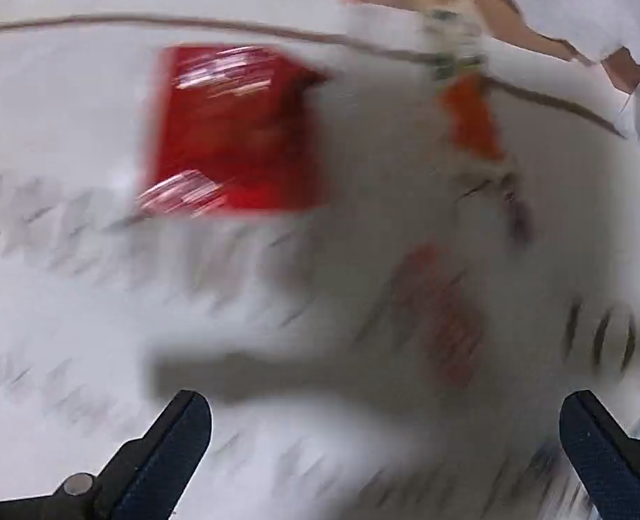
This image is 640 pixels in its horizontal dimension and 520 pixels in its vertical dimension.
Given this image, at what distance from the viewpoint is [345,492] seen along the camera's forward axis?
15.6cm

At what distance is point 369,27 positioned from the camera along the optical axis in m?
0.174

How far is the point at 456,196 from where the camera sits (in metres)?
0.165

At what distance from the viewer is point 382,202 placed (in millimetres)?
166

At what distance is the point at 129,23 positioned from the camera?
0.179 m

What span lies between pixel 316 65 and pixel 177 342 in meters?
0.129

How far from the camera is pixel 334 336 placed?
0.162 meters

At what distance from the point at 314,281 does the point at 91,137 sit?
12.5 centimetres

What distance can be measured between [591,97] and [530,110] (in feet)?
0.126

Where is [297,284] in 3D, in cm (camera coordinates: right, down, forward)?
(-0.9, 0.9, 16.4)

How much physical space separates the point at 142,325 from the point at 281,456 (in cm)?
7.7

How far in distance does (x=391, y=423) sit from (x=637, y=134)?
0.598 ft

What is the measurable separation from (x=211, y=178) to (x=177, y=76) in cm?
5.4

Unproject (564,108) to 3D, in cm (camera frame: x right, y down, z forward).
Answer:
(11.1, -7.2, 16.7)

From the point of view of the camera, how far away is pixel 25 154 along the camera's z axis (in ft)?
0.576

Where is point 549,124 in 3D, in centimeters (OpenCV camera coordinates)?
(10.2, -6.3, 16.6)

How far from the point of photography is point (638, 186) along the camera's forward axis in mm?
161

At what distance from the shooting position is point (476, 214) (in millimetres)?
164
